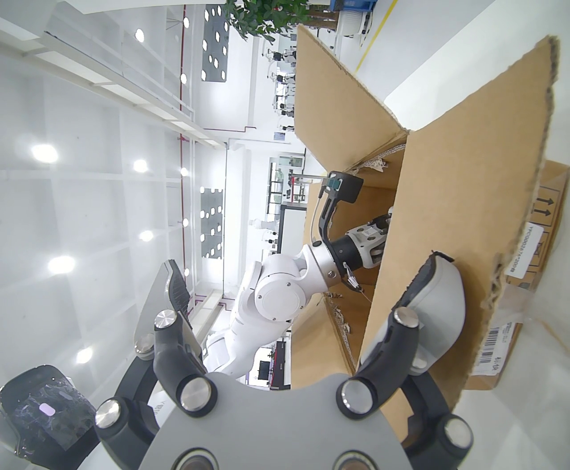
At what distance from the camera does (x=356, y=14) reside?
2156 mm

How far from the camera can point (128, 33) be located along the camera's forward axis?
11.173ft

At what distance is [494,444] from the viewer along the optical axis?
0.677 ft

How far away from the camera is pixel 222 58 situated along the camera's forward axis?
4878 millimetres

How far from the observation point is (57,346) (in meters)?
3.08

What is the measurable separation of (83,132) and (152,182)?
1.53 meters

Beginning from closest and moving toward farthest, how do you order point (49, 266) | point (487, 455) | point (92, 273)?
point (487, 455) < point (49, 266) < point (92, 273)

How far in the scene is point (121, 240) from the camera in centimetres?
408.0

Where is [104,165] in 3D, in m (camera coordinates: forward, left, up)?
(3.596, 3.051, 1.293)

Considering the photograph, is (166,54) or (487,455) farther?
(166,54)

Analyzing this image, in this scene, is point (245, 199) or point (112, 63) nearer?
point (112, 63)

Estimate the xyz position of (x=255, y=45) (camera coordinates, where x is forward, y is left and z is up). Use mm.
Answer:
(4682, 604, 4482)

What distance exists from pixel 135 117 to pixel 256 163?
8.875 feet

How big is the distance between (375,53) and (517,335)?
127.66 inches

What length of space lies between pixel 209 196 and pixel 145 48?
3.41m

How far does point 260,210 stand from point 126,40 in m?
4.29

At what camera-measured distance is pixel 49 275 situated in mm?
2948

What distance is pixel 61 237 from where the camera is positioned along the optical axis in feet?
10.06

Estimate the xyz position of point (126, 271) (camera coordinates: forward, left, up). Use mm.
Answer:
(4224, 3058, -620)

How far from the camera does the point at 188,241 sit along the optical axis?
5997mm

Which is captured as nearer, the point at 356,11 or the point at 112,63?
the point at 356,11

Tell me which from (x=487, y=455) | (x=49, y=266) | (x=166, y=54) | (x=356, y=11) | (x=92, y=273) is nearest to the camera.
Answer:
(x=487, y=455)

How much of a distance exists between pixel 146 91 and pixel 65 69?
46.54 inches
